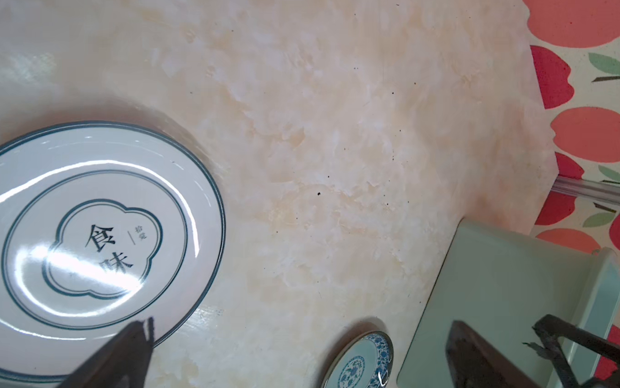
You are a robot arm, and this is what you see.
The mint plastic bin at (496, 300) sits 50cm from the camera.
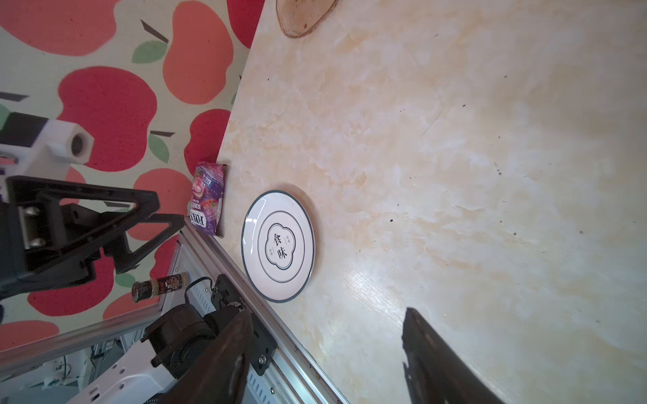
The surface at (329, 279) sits 35cm from the camera.
